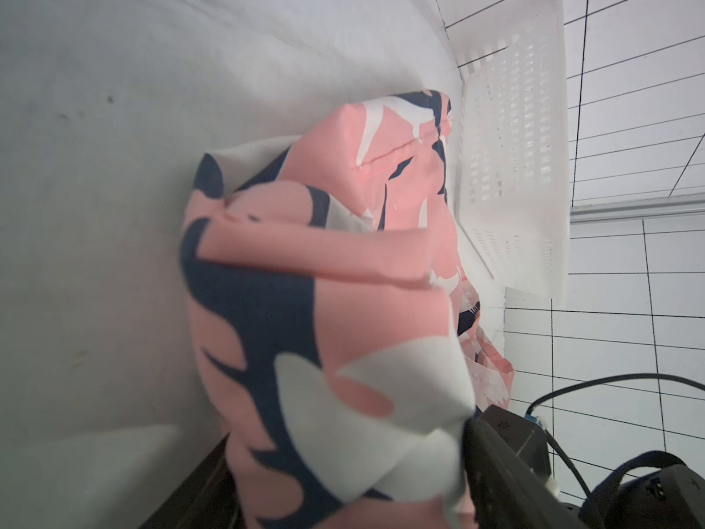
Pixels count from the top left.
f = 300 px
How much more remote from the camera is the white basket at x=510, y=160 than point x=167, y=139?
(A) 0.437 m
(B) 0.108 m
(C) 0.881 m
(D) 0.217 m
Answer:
D
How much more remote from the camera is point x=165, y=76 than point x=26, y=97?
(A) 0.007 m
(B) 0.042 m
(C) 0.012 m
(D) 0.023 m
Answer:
D
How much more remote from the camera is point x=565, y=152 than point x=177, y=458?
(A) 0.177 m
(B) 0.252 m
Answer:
A
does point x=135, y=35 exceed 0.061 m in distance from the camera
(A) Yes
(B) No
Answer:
A
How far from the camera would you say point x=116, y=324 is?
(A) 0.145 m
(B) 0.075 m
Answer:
B
